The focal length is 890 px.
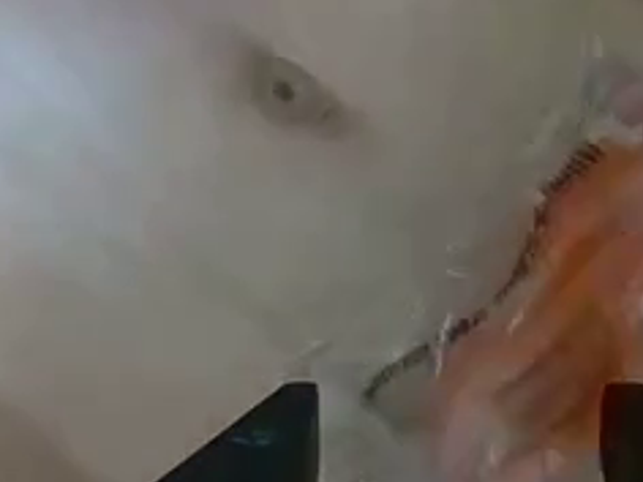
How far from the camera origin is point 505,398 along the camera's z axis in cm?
11.5

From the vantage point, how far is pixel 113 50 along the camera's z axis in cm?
13.4

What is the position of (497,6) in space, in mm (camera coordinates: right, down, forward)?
(24, -31, 119)

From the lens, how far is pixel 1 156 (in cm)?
13.8

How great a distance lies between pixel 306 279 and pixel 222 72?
32 mm

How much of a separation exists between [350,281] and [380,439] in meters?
0.022

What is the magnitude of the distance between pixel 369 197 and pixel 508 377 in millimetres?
31

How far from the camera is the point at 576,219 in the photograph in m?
0.114

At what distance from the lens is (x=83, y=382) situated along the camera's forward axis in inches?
5.20

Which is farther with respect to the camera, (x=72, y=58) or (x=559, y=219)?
(x=72, y=58)

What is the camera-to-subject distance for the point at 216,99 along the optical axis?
0.129 meters

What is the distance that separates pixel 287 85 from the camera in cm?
12.6

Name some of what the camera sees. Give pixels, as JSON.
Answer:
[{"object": "small clear-wrapped orange candy", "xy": [589, 287]}]

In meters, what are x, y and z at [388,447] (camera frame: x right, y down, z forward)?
(0.009, 0.028, 0.119)

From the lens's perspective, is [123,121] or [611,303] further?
[123,121]

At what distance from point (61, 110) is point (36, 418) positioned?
46mm

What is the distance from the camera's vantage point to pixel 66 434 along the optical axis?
13.3 cm
